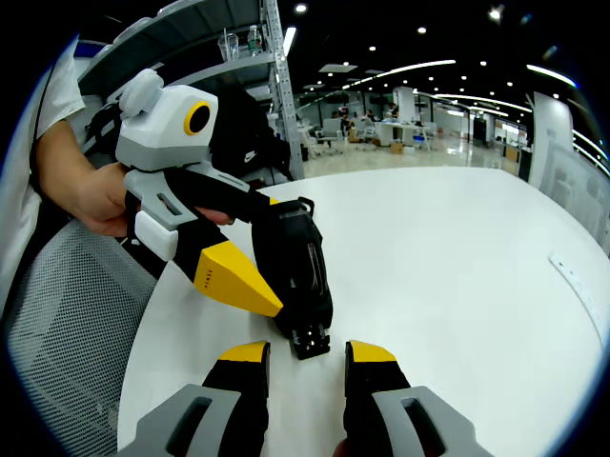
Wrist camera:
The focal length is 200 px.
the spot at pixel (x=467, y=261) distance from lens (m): 0.19
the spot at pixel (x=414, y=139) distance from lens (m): 3.77
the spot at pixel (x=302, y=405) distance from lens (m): 0.11
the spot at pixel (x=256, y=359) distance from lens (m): 0.08
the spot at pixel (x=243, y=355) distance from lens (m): 0.09
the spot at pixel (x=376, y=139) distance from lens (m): 4.29
